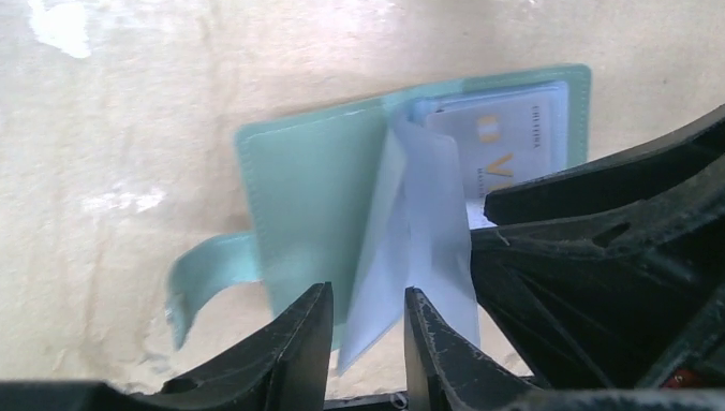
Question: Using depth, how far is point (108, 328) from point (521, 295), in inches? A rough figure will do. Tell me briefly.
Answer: Point (108, 328) and point (521, 295) are 7 inches apart.

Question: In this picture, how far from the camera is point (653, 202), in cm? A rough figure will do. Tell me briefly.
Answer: In camera coordinates, point (653, 202) has a depth of 10 centimeters.

